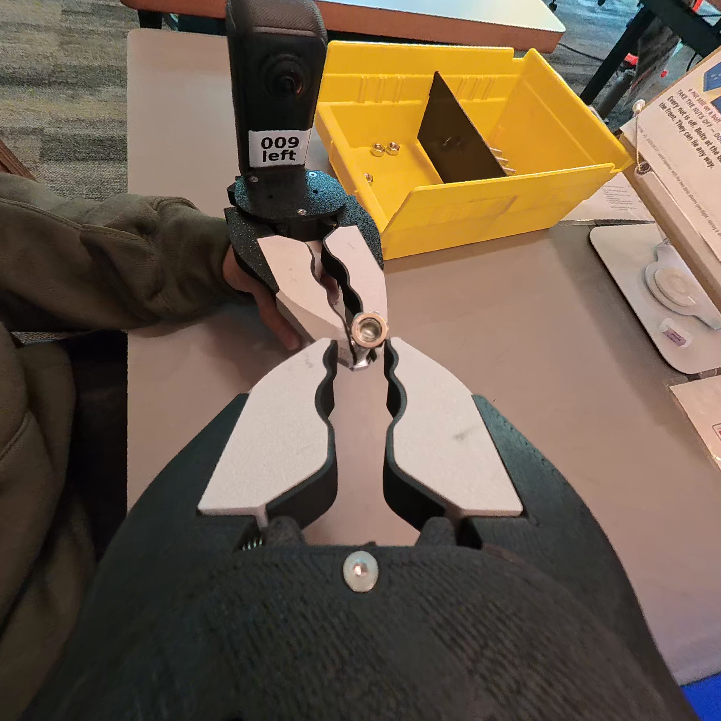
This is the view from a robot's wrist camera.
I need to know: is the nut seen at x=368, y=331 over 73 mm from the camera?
Yes

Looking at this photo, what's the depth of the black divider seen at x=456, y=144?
It's 368 mm away.

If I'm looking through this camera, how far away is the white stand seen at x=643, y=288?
The camera is 401 mm from the white stand seen at x=643, y=288.

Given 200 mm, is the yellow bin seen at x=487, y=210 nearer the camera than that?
No

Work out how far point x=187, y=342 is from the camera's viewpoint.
269 mm.

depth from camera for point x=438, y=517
Roughly 66 mm from the viewpoint.

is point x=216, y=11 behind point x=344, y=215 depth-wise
Yes

